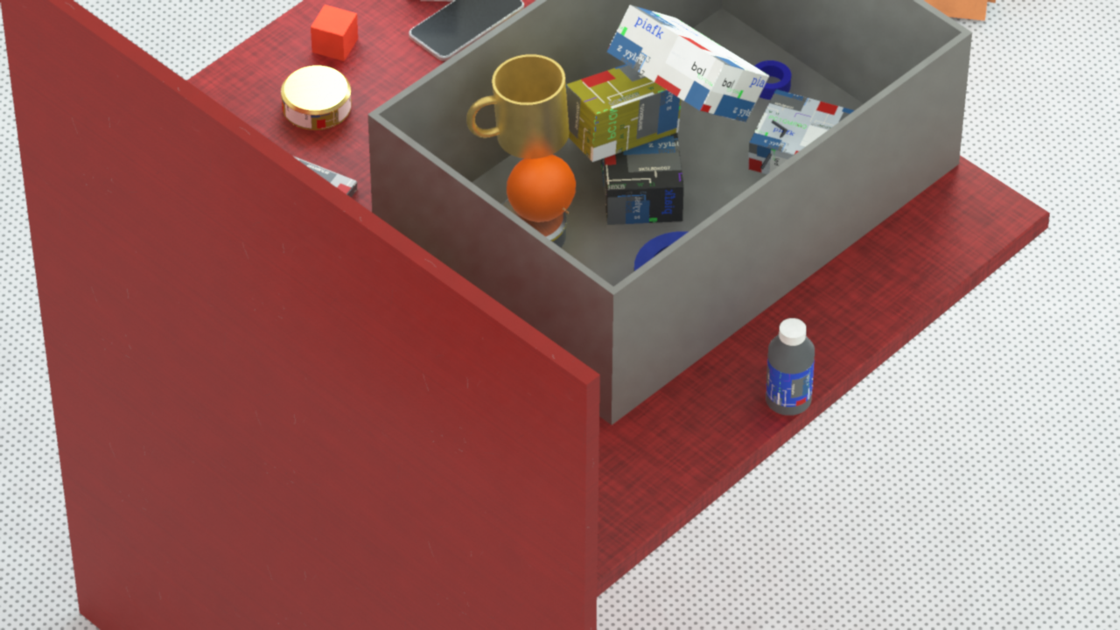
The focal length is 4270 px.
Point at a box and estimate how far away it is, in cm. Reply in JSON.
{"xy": [688, 64], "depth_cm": 495.8}
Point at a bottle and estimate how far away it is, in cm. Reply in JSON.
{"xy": [790, 369], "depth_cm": 485.2}
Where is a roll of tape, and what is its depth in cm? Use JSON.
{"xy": [777, 73], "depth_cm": 527.5}
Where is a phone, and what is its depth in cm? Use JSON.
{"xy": [462, 24], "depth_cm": 533.7}
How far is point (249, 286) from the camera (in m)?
4.883
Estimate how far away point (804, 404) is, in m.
4.906
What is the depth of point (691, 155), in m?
5.190
